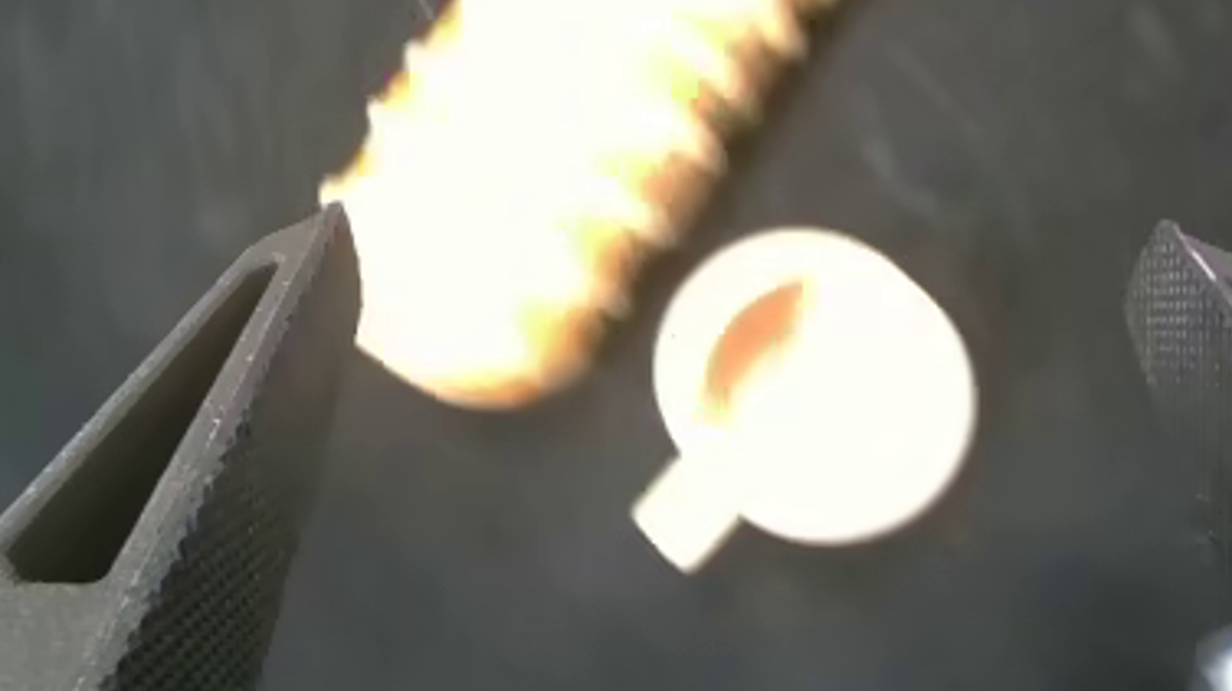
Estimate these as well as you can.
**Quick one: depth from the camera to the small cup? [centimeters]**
Somewhere near 22.7 centimetres.

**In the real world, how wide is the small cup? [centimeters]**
That'd be about 6.1 centimetres.

